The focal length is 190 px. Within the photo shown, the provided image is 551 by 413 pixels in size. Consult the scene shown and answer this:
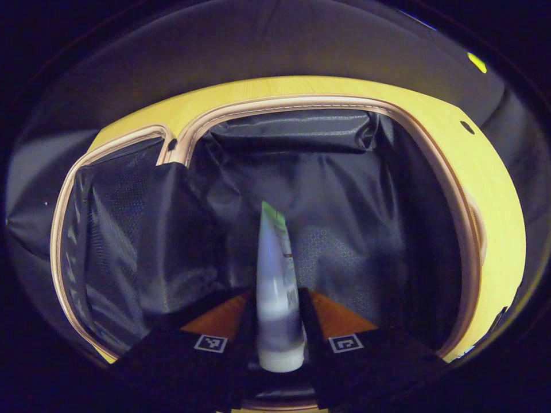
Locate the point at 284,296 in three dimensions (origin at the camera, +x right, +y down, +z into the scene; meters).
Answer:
(0.005, 0.063, 0.101)

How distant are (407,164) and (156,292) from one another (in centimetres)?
24.5

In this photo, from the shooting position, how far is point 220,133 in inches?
6.02

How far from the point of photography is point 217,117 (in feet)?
0.47

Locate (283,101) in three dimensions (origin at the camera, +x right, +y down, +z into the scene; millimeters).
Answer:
(7, -107, 139)

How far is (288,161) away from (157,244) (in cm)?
14.7

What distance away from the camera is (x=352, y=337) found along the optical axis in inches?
2.30

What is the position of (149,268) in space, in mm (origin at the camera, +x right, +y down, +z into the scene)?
(-78, 43, 88)

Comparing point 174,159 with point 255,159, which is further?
point 255,159

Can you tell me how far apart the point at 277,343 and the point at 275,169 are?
16.8 cm

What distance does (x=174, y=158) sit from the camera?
12.4cm

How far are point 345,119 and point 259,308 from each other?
19.8cm

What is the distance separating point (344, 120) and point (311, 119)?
0.03 m

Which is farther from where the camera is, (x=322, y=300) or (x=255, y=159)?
(x=255, y=159)

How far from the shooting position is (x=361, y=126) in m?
0.16

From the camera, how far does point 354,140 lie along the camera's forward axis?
16.6 centimetres

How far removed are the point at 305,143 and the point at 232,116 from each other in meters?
0.07

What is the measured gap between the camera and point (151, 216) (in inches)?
4.11

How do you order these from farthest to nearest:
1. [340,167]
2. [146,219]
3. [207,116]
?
[340,167]
[207,116]
[146,219]

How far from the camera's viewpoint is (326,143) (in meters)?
0.17

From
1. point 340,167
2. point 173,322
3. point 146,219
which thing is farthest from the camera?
point 340,167

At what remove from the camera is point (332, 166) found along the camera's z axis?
0.603 ft

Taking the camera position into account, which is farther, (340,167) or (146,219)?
(340,167)
